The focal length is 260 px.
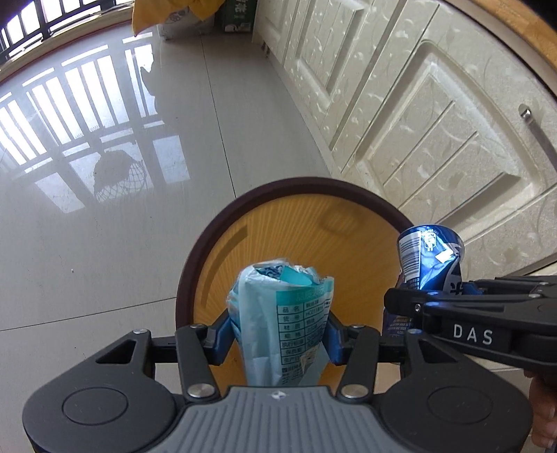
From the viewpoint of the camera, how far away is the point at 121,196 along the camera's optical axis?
1.575 feet

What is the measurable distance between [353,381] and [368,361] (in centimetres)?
1.3

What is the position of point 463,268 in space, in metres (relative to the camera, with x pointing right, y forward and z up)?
(0.222, 0.256, -0.017)

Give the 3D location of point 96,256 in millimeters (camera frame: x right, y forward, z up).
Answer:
(-363, 428, -5)

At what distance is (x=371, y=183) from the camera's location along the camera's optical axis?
1.329 ft

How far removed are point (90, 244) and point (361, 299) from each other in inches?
20.39

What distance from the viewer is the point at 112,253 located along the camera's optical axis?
43.6 cm

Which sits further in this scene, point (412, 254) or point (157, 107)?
point (157, 107)

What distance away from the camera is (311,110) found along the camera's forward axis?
534 millimetres

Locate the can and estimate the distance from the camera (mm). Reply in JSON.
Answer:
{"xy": [429, 257], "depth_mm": 162}

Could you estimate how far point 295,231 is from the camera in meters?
0.314

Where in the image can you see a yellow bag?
(164,10)

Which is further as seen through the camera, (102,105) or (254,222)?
(102,105)

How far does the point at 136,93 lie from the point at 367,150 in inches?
27.30

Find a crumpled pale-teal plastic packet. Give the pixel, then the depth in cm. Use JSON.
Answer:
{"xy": [283, 313], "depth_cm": 11.1}

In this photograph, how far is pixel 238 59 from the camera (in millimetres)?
713

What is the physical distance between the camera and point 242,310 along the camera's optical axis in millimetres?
114

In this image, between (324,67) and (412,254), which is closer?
(412,254)

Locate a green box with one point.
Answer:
(240, 14)

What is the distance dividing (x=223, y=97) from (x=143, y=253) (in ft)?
1.598

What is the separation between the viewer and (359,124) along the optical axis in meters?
0.391
